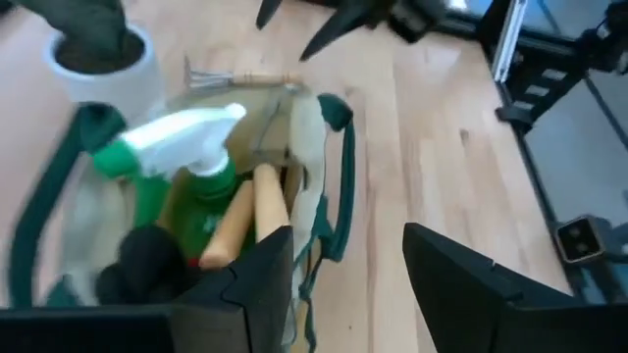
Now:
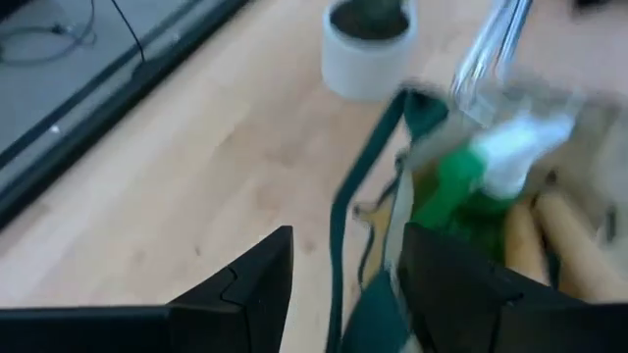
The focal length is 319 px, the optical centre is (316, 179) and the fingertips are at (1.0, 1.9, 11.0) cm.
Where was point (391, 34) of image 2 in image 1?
[131, 59]
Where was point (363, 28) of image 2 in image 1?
[95, 58]
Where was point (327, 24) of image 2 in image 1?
[51, 60]
